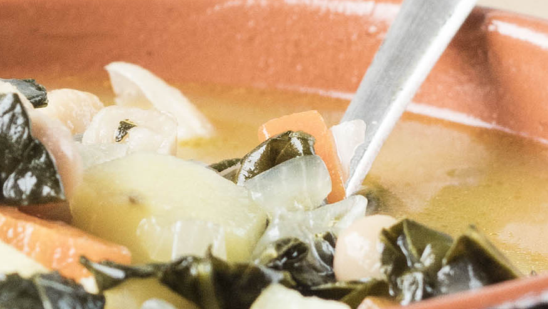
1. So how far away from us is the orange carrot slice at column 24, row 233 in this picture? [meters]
0.24 m
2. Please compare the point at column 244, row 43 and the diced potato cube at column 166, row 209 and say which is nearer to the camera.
the diced potato cube at column 166, row 209
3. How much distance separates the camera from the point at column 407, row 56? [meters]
0.30 m
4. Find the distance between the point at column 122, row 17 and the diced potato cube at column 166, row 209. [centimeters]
9 cm
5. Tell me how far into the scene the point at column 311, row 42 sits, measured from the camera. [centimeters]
32 cm
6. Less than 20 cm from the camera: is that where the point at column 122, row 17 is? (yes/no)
no
